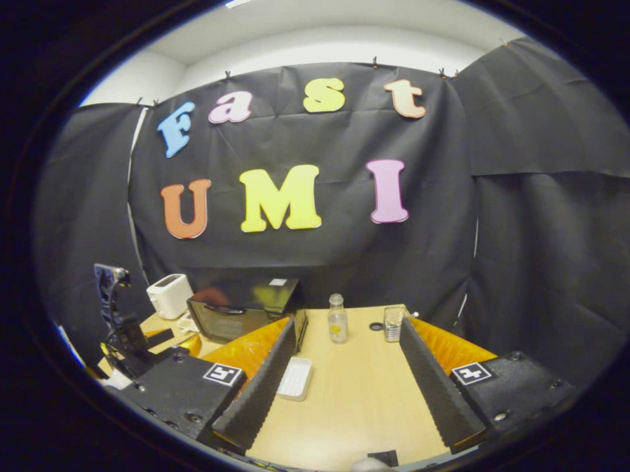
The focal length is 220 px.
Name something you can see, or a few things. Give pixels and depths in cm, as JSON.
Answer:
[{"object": "desk", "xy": [348, 394], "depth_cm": 35.8}]

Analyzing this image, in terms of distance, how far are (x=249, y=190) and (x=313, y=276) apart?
510mm

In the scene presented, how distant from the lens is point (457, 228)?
0.788 metres

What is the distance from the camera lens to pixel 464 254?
0.802m

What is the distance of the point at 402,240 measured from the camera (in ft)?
2.715

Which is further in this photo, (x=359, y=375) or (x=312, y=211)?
(x=312, y=211)

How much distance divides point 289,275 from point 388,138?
796mm

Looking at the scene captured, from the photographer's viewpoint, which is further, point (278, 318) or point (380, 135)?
point (380, 135)

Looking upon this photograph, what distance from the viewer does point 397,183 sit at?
781 millimetres

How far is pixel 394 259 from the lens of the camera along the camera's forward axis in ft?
2.768

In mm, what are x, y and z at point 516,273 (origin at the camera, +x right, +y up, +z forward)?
(743, -154, 497)

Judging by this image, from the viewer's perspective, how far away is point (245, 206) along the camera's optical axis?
88.2 cm

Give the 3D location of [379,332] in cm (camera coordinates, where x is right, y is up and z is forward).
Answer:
(20.7, -36.9, 60.8)

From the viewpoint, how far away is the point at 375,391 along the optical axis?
35.6cm

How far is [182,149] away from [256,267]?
0.796 metres

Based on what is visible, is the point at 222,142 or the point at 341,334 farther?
the point at 222,142

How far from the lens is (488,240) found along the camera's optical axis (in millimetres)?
677

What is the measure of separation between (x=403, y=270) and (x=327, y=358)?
542 millimetres
